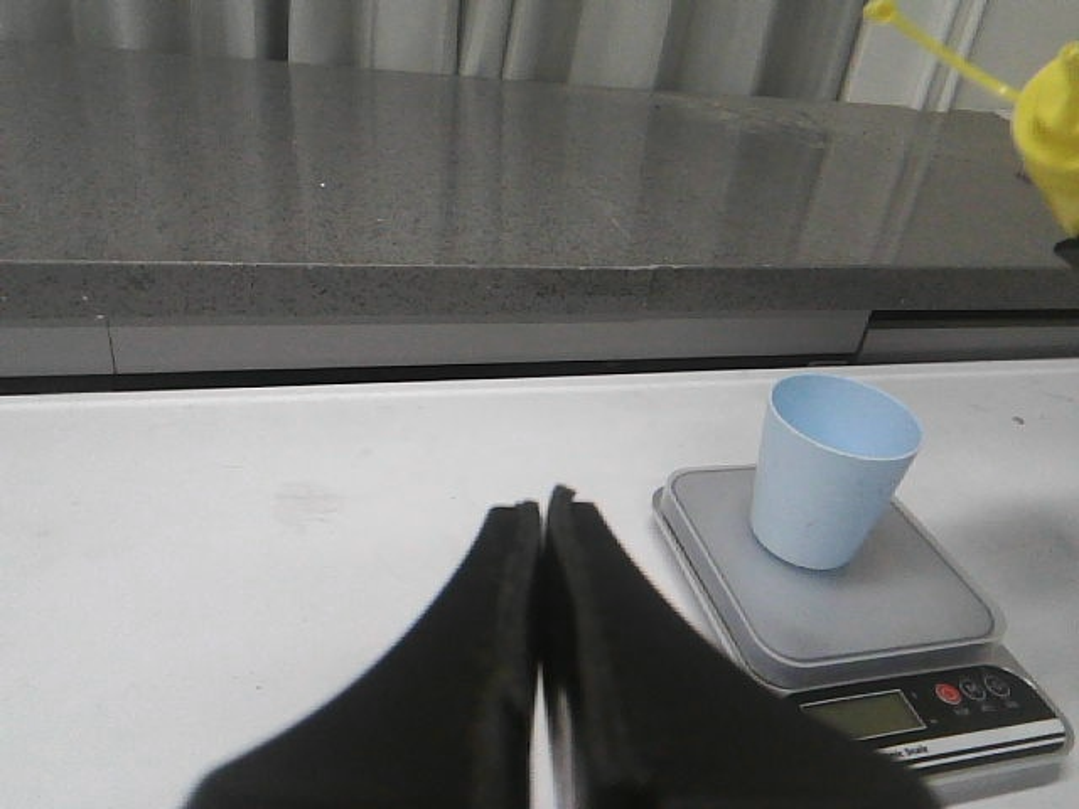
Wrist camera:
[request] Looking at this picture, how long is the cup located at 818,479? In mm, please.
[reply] 102
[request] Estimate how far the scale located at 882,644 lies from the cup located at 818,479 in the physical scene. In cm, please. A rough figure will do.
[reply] 9
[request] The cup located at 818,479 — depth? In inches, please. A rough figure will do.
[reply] 16
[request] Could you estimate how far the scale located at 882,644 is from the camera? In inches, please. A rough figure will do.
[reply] 16
